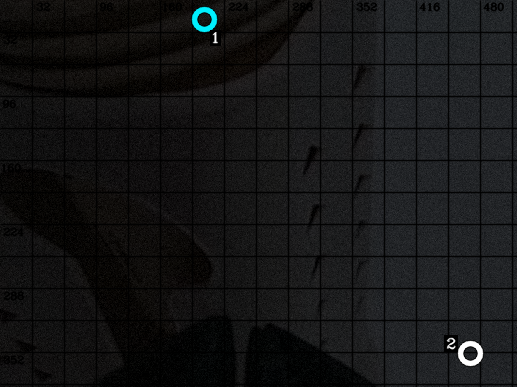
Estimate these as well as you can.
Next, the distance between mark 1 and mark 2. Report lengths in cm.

18

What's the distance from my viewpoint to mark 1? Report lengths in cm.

12

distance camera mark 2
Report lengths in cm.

27

